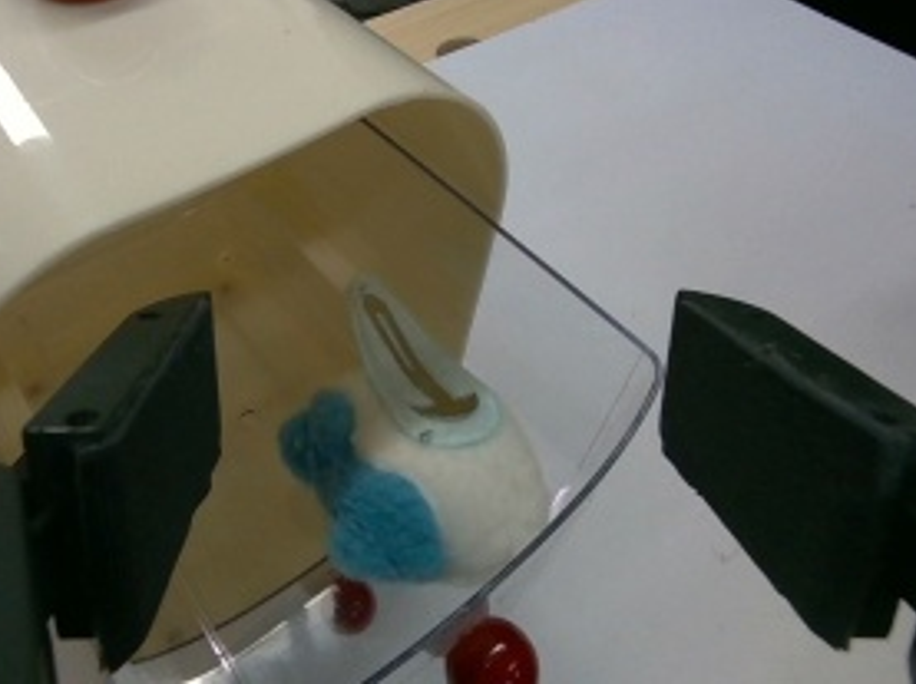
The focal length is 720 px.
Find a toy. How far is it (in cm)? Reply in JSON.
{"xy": [428, 494], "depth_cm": 15.2}
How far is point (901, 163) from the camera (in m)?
0.455
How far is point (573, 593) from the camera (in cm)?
28.1
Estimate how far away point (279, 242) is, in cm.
26.0
